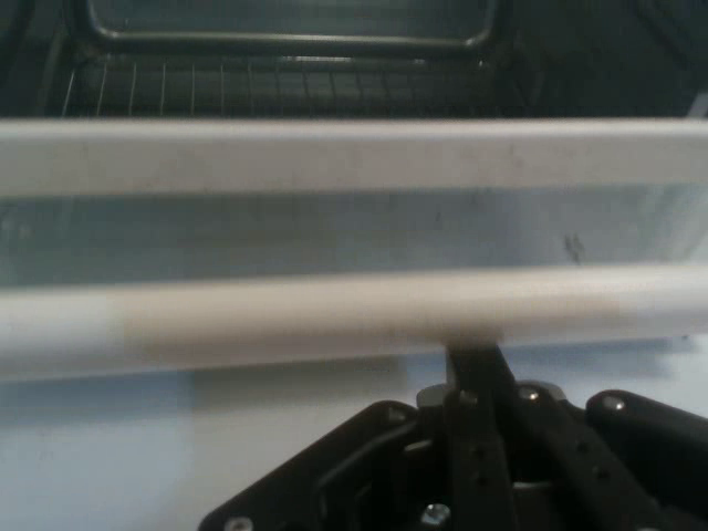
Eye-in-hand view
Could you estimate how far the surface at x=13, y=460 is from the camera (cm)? 37.8
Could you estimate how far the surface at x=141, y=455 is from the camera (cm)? 38.2
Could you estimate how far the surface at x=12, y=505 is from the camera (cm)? 36.3
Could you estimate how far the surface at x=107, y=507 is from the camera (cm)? 36.4
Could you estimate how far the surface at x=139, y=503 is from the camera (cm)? 36.5
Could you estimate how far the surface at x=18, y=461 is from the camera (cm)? 37.8
